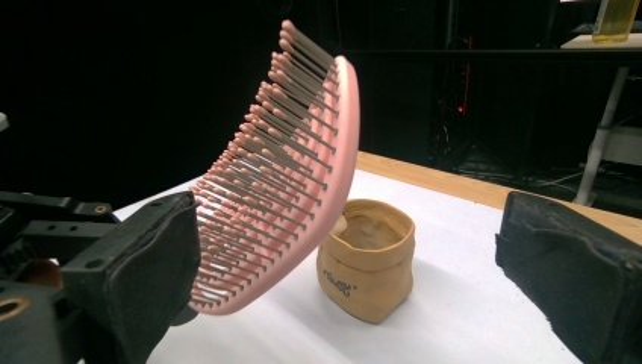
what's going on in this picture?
a pink hairbrush with grey bristles is in front of a small tan pot on a white tabletop, with black gripper fingers on either side.
What depth does the camera see the surface at (268, 18) at in meters?
1.31
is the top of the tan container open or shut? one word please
open
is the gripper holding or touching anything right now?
the left finger looks to be touching a pink hairbrush, but the brush isn't clamped between both fingers.
Checking: how far is the cup at (367, 258) from my camera right now in meters?
0.24
How far back from the lens is the surface at (223, 117) in meters?
1.32
Which is farther away in this picture, the surface at (365, 15) or the surface at (621, 44)?
surface at (365, 15)
